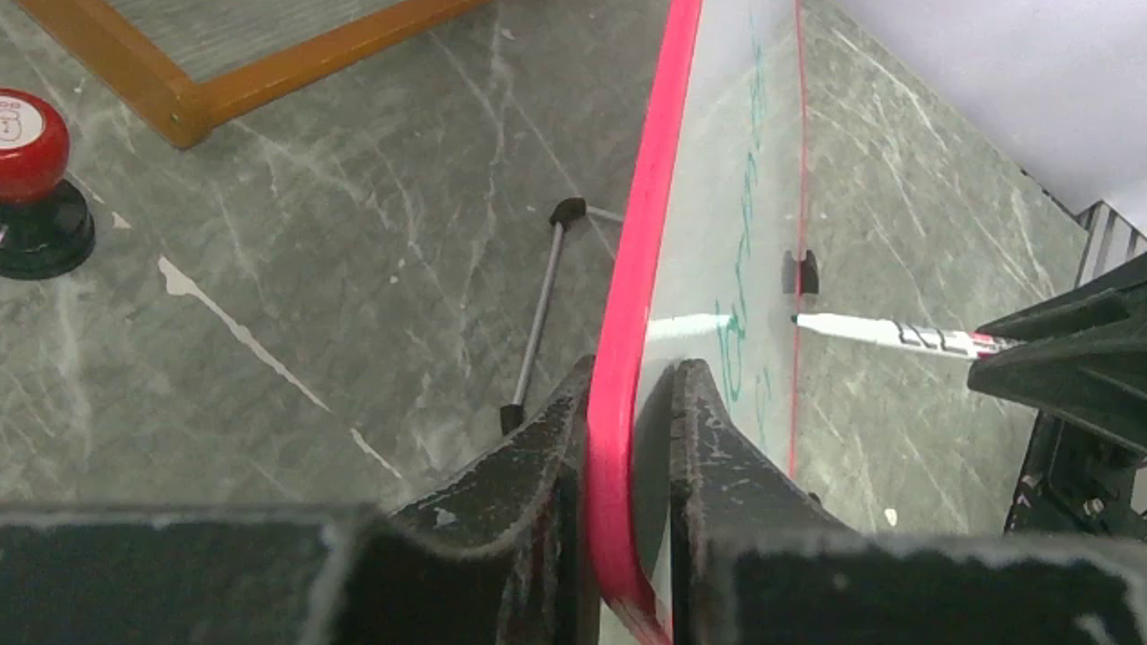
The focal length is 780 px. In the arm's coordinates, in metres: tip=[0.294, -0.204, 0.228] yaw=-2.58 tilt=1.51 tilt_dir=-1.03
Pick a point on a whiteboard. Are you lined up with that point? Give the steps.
Whiteboard: pixel (702, 290)
Going straight down, the gripper lands at: (643, 374)
Gap right in the image ≈ 0.008 m
Gap up in the image ≈ 0.016 m
Image right, in the arm's axes = (cos(yaw), sin(yaw)) = (cos(-2.58), sin(-2.58)) = (-0.846, -0.533)
Image up, in the arm's axes = (-sin(yaw), cos(yaw)) = (0.533, -0.846)
Move = gap right × image right + gap up × image up = 0.008 × (-0.846, -0.533) + 0.016 × (0.533, -0.846) = (0.002, -0.018) m
Target = tip + move = (0.294, -0.204) + (0.002, -0.018) = (0.296, -0.222) m
Distance to move = √(0.002² + (-0.018)²) = 0.018 m
Lined up (within 0.02 m)? 0.018 < 0.02, so yes
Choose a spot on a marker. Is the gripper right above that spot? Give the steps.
Marker: pixel (957, 345)
Going straight down, the gripper lands at: (643, 374)
Gap right in the image ≈ 0.139 m
Gap up in the image ≈ 0.070 m
Image right, in the arm's axes = (cos(yaw), sin(yaw)) = (cos(-2.58), sin(-2.58)) = (-0.846, -0.533)
Image up, in the arm's axes = (-sin(yaw), cos(yaw)) = (0.533, -0.846)
Move = gap right × image right + gap up × image up = 0.139 × (-0.846, -0.533) + 0.070 × (0.533, -0.846) = (-0.080, -0.133) m
Target = tip + move = (0.294, -0.204) + (-0.080, -0.133) = (0.214, -0.337) m
Distance to move = √((-0.080)² + (-0.133)²) = 0.155 m
Lined up (within 0.02 m)? 0.155 ≥ 0.02, so no
